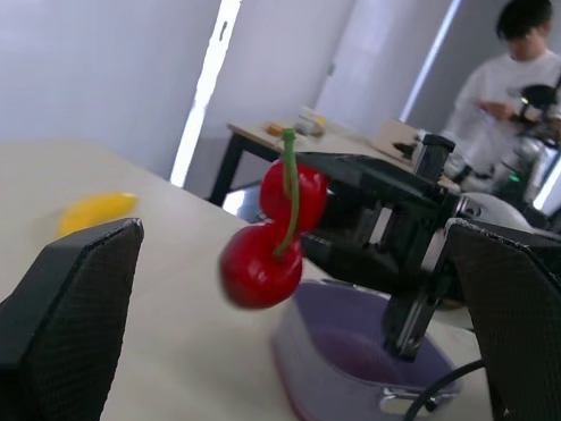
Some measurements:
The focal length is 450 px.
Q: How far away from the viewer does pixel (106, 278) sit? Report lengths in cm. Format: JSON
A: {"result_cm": 7.8}
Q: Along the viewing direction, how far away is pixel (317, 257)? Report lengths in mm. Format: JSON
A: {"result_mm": 208}
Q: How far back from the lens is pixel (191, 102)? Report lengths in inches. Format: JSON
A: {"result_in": 52.1}
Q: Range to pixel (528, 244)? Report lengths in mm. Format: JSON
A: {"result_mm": 79}
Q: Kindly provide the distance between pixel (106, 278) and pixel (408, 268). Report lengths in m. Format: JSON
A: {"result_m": 0.155}
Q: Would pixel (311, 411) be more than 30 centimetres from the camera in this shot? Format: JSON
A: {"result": true}
